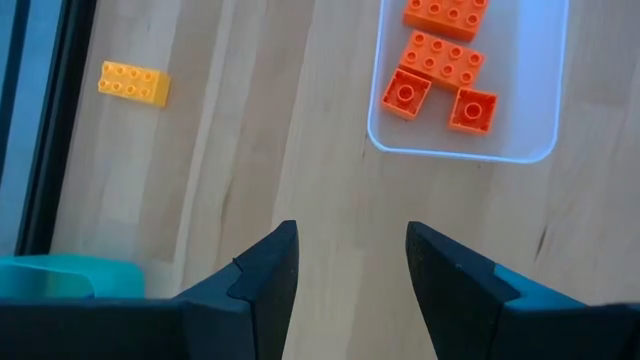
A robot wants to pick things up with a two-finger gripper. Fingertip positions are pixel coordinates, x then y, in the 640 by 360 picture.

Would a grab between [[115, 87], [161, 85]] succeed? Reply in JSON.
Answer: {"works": false, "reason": "too_narrow"}

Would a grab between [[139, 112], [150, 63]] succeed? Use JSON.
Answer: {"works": true}

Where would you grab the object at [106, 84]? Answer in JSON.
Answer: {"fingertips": [[132, 111], [144, 61]]}

